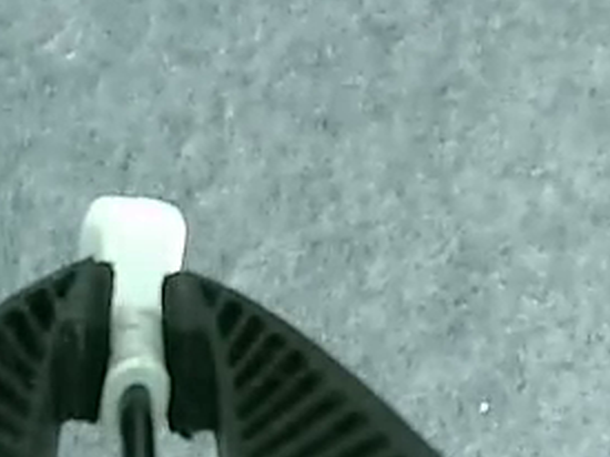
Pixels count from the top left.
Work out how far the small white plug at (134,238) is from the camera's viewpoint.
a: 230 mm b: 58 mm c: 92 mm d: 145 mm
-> d: 145 mm
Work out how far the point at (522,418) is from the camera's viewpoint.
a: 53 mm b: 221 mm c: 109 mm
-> b: 221 mm
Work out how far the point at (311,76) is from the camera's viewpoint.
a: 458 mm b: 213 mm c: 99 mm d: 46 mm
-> b: 213 mm
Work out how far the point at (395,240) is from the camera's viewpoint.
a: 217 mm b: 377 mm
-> a: 217 mm
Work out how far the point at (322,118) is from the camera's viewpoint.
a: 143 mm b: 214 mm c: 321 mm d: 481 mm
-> b: 214 mm
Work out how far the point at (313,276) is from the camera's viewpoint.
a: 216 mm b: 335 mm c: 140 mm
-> a: 216 mm
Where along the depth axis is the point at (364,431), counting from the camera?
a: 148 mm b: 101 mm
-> b: 101 mm
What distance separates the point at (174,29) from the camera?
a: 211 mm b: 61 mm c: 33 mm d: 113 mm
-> a: 211 mm
